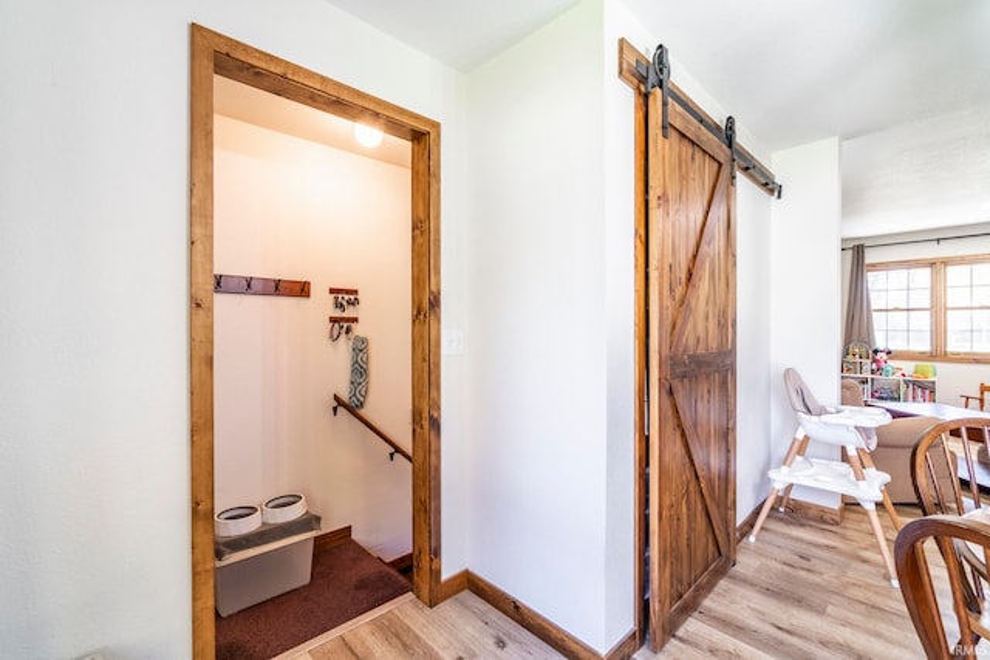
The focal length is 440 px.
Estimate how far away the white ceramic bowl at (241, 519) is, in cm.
222.7
